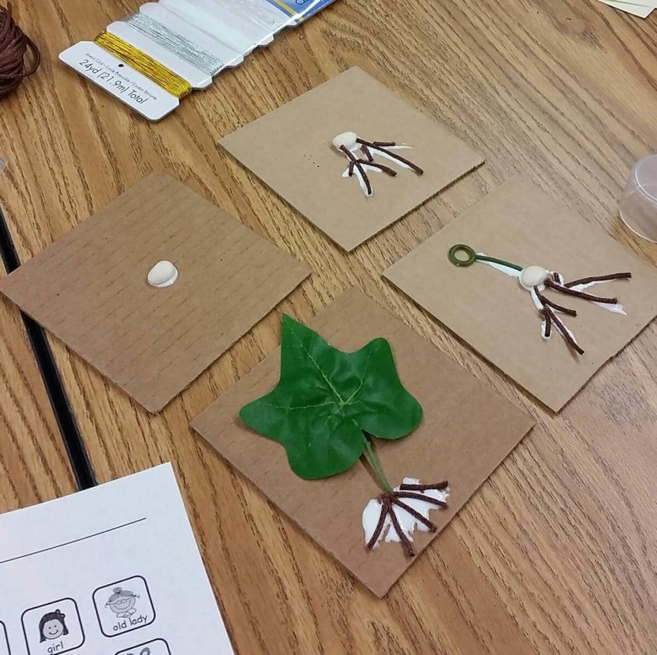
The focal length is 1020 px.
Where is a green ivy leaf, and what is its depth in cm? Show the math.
Pixel: (332, 402)
Edges: (240, 412), (409, 393)
Size in the image = √((409 - 240)² + (412 - 393)²) = 170 px
True size ≈ 7.8 cm
Distance = focal length × true size / size in the image = 1020 × 7.8 / 170 = 46.8 cm
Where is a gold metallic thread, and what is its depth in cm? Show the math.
Pixel: (144, 64)
Edges: (99, 34), (190, 92)
Size in the image = √((190 - 99)² + (92 - 34)²) = 108 px
True size ≈ 6.2 cm
Distance = focal length × true size / size in the image = 1020 × 6.2 / 108 = 58.6 cm
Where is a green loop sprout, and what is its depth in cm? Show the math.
Pixel: (475, 257)
Edges: (448, 252), (521, 266)
Size in the image = √((521 - 448)² + (266 - 252)²) = 74 px
True size ≈ 3.8 cm
Distance = focal length × true size / size in the image = 1020 × 3.8 / 74 = 52.4 cm
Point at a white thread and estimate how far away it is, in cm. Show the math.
Pixel: (176, 43)
Edges: (129, 16), (220, 70)
Size in the image = √((220 - 129)² + (70 - 16)²) = 106 px
True size ≈ 6.2 cm
Distance = focal length × true size / size in the image = 1020 × 6.2 / 106 = 59.7 cm
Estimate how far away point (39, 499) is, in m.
0.455
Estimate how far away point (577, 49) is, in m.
0.618
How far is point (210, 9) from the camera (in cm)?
61.3
